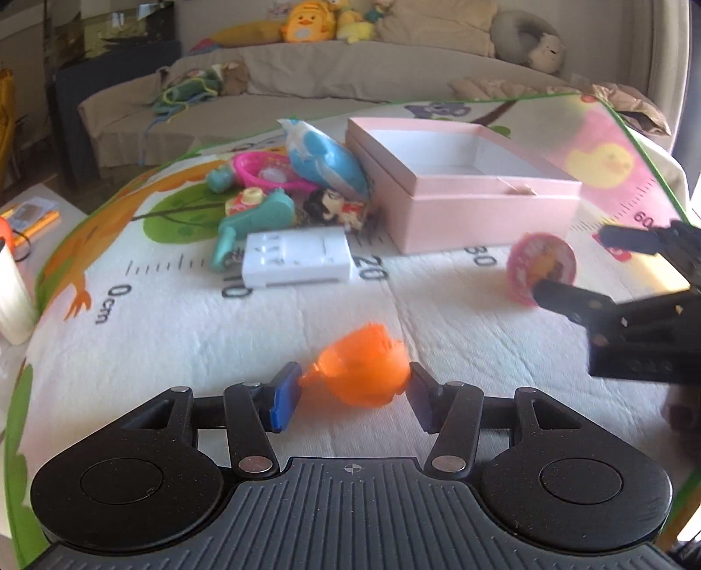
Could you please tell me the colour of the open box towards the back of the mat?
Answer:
Light pink
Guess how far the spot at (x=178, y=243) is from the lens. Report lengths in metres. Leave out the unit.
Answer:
0.261
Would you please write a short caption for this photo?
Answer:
A robot gripper holds a small object above a mat printed with a measuring scale, with assorted toys behind it.
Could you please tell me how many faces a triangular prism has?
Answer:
Five faces
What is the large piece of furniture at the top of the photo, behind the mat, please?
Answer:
It is a sofa with a pale cover.
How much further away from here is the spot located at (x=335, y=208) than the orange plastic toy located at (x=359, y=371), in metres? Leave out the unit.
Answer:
0.139
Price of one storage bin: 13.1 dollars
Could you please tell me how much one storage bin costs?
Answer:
One storage bin costs 13.1 dollars.
